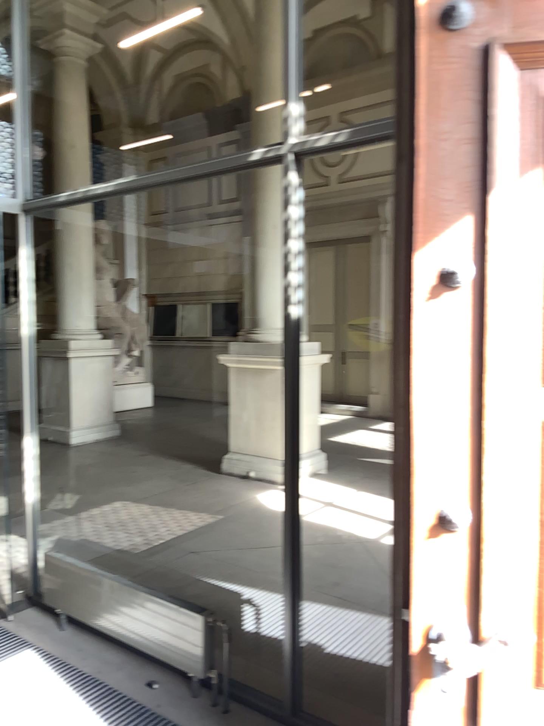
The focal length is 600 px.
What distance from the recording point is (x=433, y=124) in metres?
1.26

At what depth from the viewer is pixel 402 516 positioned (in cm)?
133

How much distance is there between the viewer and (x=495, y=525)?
1.28 m

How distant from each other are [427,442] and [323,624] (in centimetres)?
232

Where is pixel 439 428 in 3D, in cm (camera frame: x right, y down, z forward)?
(36, 16, 129)

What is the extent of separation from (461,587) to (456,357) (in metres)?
0.49

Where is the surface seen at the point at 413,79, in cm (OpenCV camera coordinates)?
(30, -58, 126)

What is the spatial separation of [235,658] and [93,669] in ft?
2.21

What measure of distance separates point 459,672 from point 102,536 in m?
3.78

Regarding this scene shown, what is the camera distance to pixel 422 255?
1279 millimetres

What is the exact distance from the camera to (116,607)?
2.86 m

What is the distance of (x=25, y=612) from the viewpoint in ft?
11.2

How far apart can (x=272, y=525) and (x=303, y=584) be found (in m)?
1.10

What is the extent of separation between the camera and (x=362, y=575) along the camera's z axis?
12.9ft

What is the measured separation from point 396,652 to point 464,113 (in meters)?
1.18

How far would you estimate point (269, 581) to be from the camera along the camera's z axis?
3.81 meters

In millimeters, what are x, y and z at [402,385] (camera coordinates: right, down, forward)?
(288, 67, 1319)

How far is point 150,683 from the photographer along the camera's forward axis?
273cm
